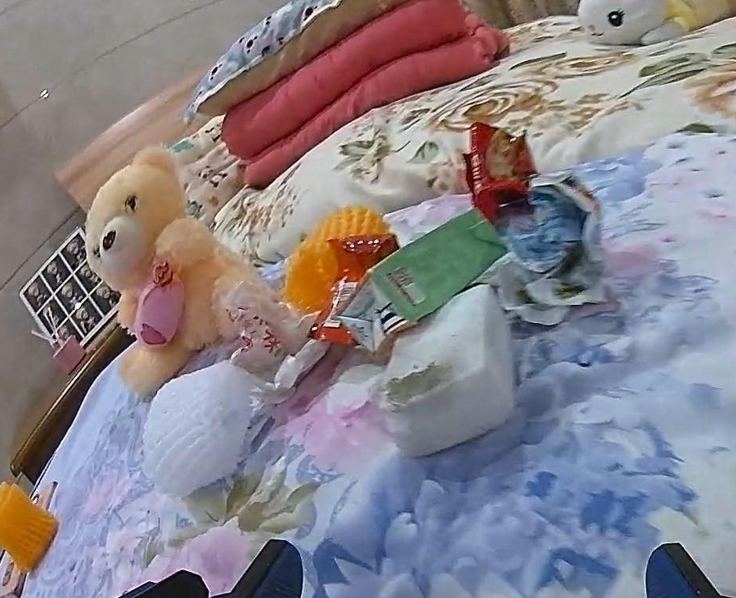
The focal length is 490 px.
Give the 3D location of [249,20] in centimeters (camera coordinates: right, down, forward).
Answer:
(-48.5, -105.1, 157.8)

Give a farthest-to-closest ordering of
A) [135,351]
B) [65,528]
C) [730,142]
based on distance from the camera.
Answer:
1. [135,351]
2. [65,528]
3. [730,142]

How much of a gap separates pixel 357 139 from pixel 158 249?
0.417m

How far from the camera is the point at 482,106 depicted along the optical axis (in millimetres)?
564

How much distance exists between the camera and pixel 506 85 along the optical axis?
590 mm

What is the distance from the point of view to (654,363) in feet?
0.540

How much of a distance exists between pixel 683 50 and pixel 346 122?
60.3 centimetres

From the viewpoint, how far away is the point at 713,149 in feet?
0.934

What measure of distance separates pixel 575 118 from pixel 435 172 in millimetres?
165

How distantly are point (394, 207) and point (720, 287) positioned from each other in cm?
44.3

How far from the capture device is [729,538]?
3.89 inches

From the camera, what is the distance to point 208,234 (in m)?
0.449

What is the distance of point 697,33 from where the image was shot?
0.490m

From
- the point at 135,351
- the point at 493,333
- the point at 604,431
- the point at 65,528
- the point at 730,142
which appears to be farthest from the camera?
the point at 135,351

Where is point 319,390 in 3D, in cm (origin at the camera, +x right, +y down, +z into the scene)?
(-3.0, 5.4, 29.0)

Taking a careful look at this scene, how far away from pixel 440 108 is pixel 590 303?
1.677 ft

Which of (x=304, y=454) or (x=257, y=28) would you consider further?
(x=257, y=28)

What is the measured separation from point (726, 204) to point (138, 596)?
34.8 cm

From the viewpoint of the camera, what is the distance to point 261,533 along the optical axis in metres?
0.214

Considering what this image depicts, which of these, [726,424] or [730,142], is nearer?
[726,424]

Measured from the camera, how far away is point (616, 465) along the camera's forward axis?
0.470ft

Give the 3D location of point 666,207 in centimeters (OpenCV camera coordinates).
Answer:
(17.3, -6.5, 25.3)
